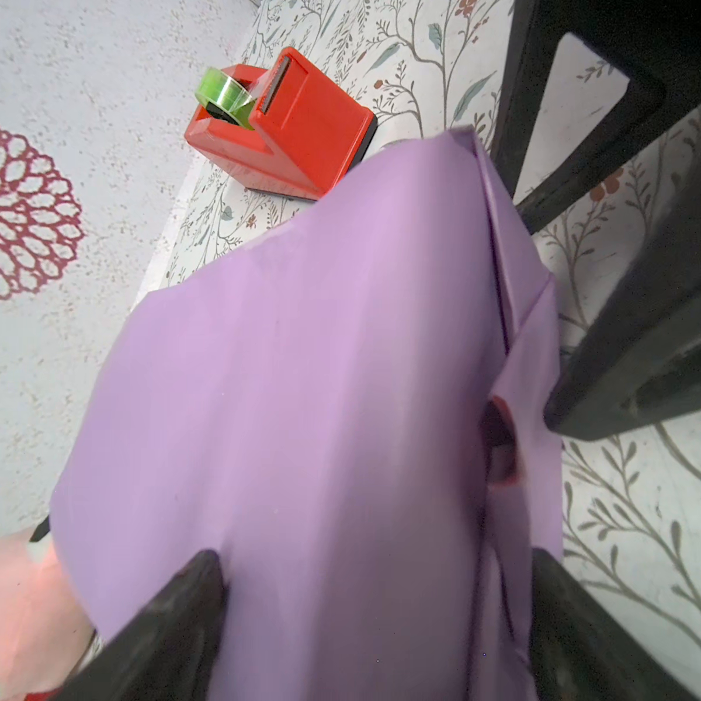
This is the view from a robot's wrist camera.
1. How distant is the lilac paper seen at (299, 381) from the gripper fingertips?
around 4.7 centimetres
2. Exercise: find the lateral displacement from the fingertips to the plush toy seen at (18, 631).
left: 22.0 centimetres
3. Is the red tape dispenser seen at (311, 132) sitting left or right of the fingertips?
left
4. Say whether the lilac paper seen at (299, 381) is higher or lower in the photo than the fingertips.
higher
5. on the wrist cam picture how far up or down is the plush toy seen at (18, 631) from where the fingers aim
down: 17.0 centimetres
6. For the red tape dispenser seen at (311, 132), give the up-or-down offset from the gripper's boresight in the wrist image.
up: 8.9 centimetres
